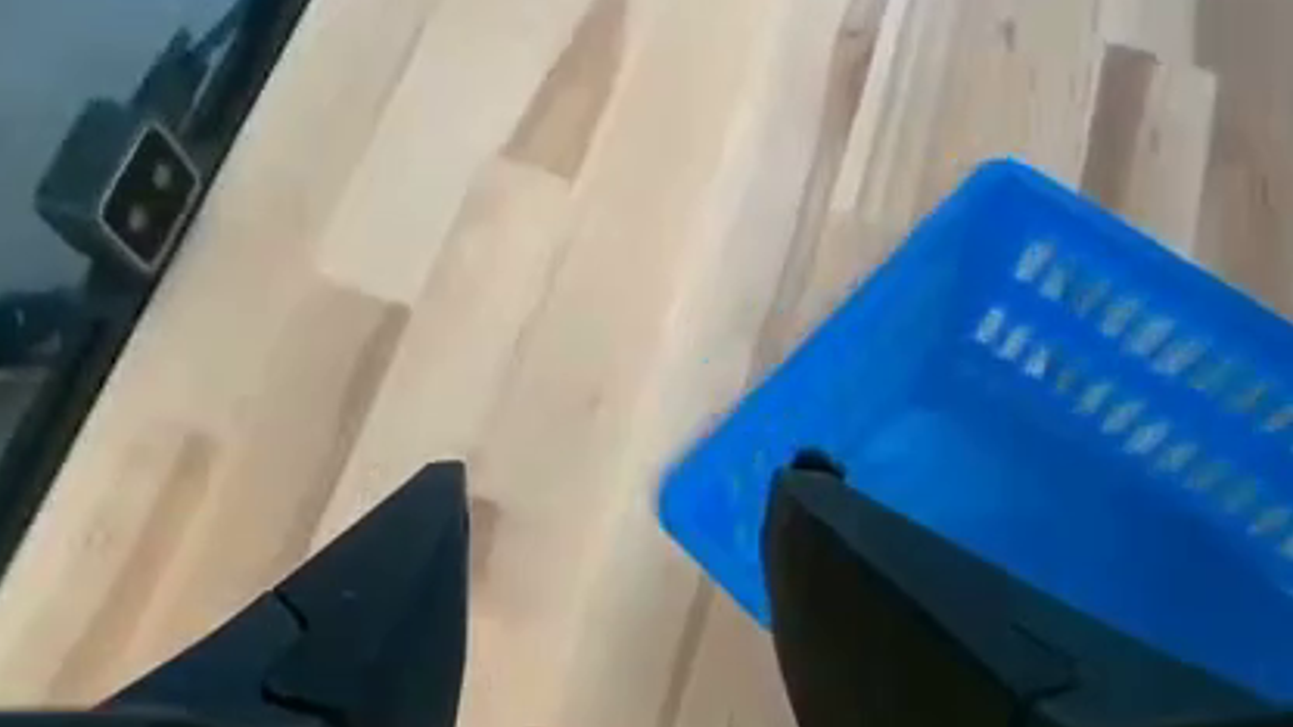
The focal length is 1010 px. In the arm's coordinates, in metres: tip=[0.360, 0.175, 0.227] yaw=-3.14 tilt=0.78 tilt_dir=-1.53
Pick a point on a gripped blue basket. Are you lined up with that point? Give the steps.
Gripped blue basket: at (1052, 389)
Where the gripper would land if lowered vertically: (587, 686)
Offset right in the picture ≈ 0.154 m
Offset up in the picture ≈ 0.091 m
Picture right, in the arm's axes = (cos(yaw), sin(yaw)) = (cos(-3.14), sin(-3.14)) = (-1.000, -0.002)
Picture up, in the arm's axes = (-sin(yaw), cos(yaw)) = (0.002, -1.000)
Move = offset right × picture right + offset up × picture up = 0.154 × (-1.000, -0.002) + 0.091 × (0.002, -1.000) = (-0.154, -0.091) m
Goal = tip + move = (0.360, 0.175) + (-0.154, -0.091) = (0.206, 0.084) m
Length of the move = √((-0.154)² + (-0.091)²) = 0.179 m
Lined up (within 0.02 m)? 0.179 ≥ 0.02, so no
